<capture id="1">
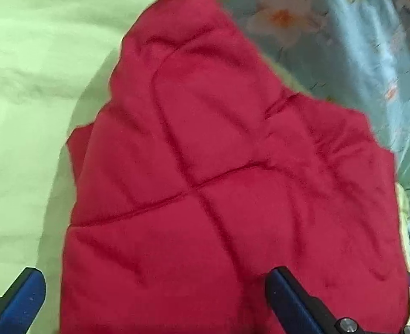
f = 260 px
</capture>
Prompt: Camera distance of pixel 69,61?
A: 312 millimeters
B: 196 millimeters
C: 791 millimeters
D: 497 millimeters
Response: B

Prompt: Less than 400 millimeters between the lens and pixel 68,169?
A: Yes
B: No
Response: A

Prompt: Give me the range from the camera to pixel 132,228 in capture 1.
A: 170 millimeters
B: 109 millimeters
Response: B

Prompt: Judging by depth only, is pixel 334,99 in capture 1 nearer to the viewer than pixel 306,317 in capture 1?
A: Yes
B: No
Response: B

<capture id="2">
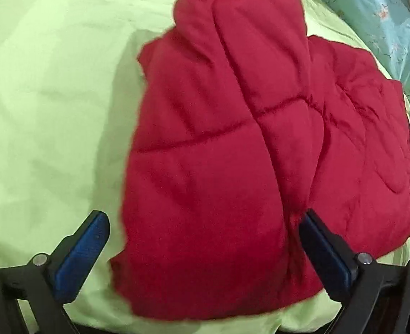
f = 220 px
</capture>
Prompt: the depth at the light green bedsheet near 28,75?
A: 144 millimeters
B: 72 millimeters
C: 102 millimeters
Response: A

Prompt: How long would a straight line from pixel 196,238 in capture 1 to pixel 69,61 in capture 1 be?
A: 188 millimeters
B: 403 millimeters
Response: A

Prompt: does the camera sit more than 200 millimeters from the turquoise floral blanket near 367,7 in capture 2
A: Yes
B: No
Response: A

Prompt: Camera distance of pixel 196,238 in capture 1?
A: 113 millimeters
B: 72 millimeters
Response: A

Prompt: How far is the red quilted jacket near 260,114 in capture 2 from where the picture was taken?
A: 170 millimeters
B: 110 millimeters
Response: B

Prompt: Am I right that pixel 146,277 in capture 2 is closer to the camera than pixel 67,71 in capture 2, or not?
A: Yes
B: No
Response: A

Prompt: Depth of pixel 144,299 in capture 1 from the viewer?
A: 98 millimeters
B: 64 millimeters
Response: A

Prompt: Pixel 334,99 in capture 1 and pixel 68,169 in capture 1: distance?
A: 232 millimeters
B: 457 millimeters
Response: B

